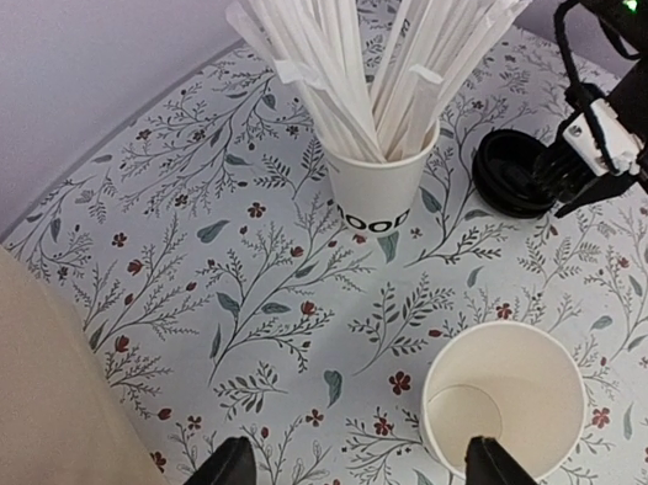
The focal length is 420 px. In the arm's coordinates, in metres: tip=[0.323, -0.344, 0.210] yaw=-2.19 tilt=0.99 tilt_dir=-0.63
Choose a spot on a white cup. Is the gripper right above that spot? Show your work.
White cup: pixel (503, 382)
Going straight down, the gripper lands at: (356, 470)
Error right in the picture ≈ 0.096 m
Error up in the picture ≈ 0.053 m
Picture right, in the arm's axes = (cos(yaw), sin(yaw)) = (cos(-2.19), sin(-2.19)) = (-0.580, -0.814)
Picture up, in the arm's axes = (-sin(yaw), cos(yaw)) = (0.814, -0.580)
Move = error right × picture right + error up × picture up = 0.096 × (-0.580, -0.814) + 0.053 × (0.814, -0.580) = (-0.013, -0.109) m
New position = tip + move = (0.323, -0.344) + (-0.013, -0.109) = (0.310, -0.453) m
Length of the move = √((-0.013)² + (-0.109)²) = 0.110 m
Lined up (within 0.02 m)? 0.110 ≥ 0.02, so no
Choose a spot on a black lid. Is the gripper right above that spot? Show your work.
Black lid: pixel (505, 156)
Going straight down, the gripper lands at: (356, 470)
Error right in the picture ≈ 0.145 m
Error up in the picture ≈ 0.272 m
Picture right, in the arm's axes = (cos(yaw), sin(yaw)) = (cos(-2.19), sin(-2.19)) = (-0.580, -0.814)
Picture up, in the arm's axes = (-sin(yaw), cos(yaw)) = (0.814, -0.580)
Move = error right × picture right + error up × picture up = 0.145 × (-0.580, -0.814) + 0.272 × (0.814, -0.580) = (0.137, -0.276) m
New position = tip + move = (0.323, -0.344) + (0.137, -0.276) = (0.460, -0.620) m
Length of the move = √(0.137² + (-0.276)²) = 0.308 m
Lined up (within 0.02 m)? 0.308 ≥ 0.02, so no
